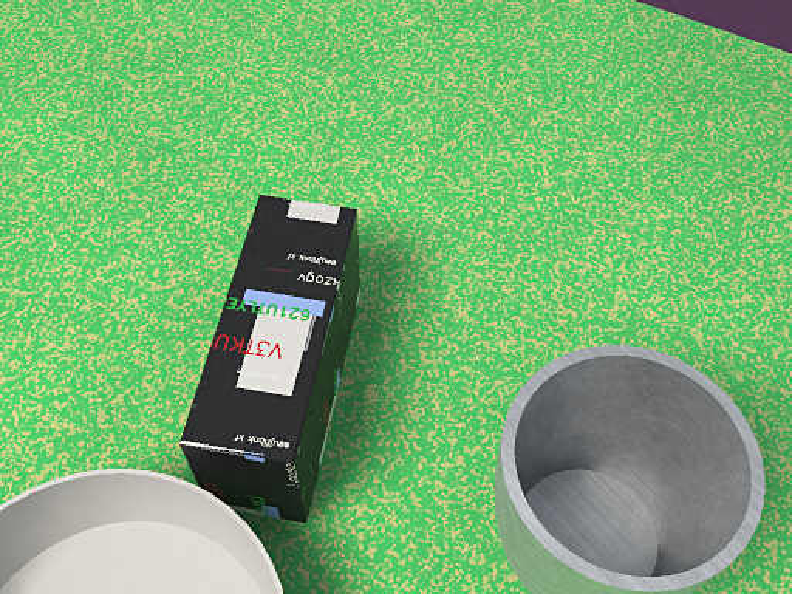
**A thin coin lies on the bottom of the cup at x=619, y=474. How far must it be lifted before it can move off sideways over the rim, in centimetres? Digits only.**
7.1

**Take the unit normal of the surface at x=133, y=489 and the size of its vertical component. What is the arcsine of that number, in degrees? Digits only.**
6

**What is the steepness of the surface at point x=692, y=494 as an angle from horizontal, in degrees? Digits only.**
82

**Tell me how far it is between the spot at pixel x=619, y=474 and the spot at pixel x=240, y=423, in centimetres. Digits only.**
13.8

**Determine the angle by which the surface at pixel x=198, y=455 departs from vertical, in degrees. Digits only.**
0

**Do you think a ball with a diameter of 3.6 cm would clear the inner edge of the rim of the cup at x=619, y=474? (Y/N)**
Y

